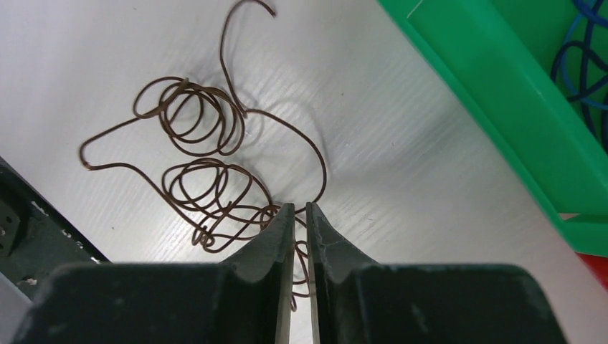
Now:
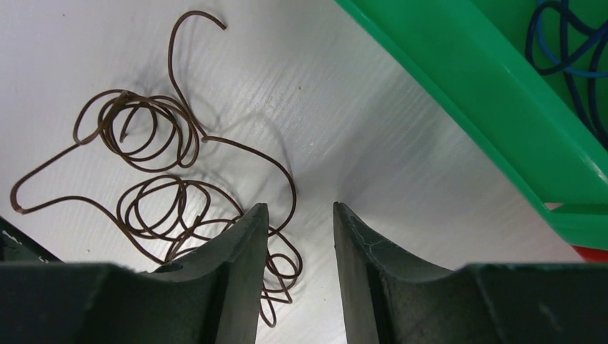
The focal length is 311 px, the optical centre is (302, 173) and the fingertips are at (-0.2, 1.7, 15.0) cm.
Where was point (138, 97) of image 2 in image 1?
[195, 84]
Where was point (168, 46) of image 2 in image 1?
[220, 36]
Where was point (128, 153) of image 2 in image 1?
[176, 134]
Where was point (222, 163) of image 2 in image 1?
[260, 154]
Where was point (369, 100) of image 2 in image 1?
[404, 111]
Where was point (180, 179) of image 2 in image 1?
[221, 162]
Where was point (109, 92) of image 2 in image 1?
[167, 79]
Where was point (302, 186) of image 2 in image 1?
[332, 181]
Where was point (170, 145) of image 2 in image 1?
[213, 133]
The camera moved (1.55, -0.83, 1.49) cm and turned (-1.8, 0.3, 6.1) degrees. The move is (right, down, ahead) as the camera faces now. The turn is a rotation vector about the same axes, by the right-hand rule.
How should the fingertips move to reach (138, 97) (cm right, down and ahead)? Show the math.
In image 1: (195, 84)
Lens distortion: small
With the camera's turn undone = (195, 84) rotated by (1.8, -0.3, -6.1) degrees = (183, 85)
Shift in x = 183 - 138 = 45 px
Pixels from centre = 183 - 302 = -119 px
Depth = (focal length · move right - pixels from centre · move ahead) / shift = (311 · 1.55 - (-119) · 1.49) / 45 = (482.05 - (-177.31)) / 45 = 659.36 / 45 = 14.7 cm
Right of the camera = (x - centre x) · depth / focal length = (138 - 302) · 14.7 / 311 = -7.8 cm
Down from the camera = (y - centre y) · depth / focal length = (97 - 173) · 14.7 / 311 = -3.6 cm
From the fingertips = (right, down, depth) - fingertips = (-7.8, -3.6, 14.7) - (-0.2, 1.7, 15.0) = (-7.6, -5.3, -0.3) cm
Would closing now pinch that exact spot? no
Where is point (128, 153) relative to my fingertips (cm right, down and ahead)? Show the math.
In image 1: (176, 134)
Lens distortion: small
With the camera's turn undone = (176, 134) rotated by (1.8, -0.3, -6.1) degrees = (170, 138)
Shift in x = 170 - 128 = 42 px
Pixels from centre = 170 - 302 = -132 px
Depth = (focal length · move right - pixels from centre · move ahead) / shift = (311 · 1.55 - (-132) · 1.49) / 42 = (482.05 - (-196.68)) / 42 = 678.73 / 42 = 16.2 cm
Right of the camera = (x - centre x) · depth / focal length = (128 - 302) · 16.2 / 311 = -9.1 cm
Down from the camera = (y - centre y) · depth / focal length = (153 - 173) · 16.2 / 311 = -1.0 cm
From the fingertips = (right, down, depth) - fingertips = (-9.1, -1.0, 16.2) - (-0.2, 1.7, 15.0) = (-8.9, -2.7, 1.2) cm
Would closing now pinch that exact spot? no
